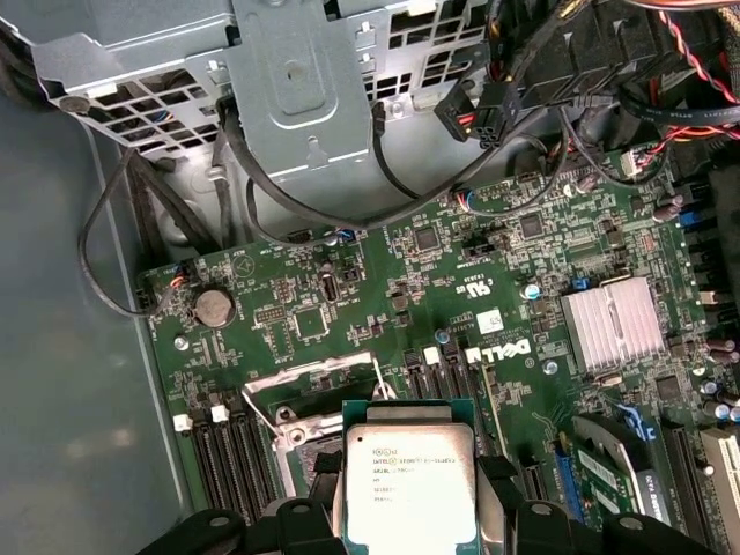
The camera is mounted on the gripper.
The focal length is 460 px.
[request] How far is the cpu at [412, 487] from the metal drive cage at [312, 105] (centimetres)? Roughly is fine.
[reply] 14 centimetres
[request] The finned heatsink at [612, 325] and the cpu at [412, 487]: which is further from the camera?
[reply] the finned heatsink
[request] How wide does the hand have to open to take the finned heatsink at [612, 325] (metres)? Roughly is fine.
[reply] 0.05 metres
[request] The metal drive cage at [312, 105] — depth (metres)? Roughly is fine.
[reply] 0.17 metres
